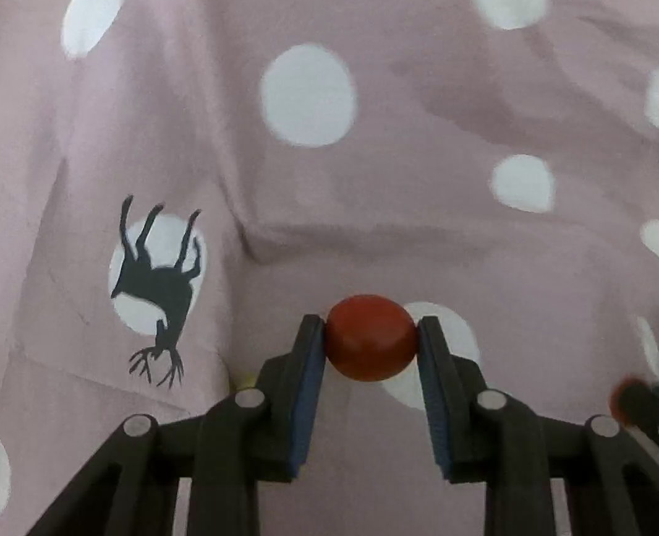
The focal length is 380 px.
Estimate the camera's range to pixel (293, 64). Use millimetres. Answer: About 217 mm
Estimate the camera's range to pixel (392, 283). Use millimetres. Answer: About 240 mm
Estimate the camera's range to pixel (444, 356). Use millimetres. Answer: About 97 mm
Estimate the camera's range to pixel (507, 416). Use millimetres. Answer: About 70 mm
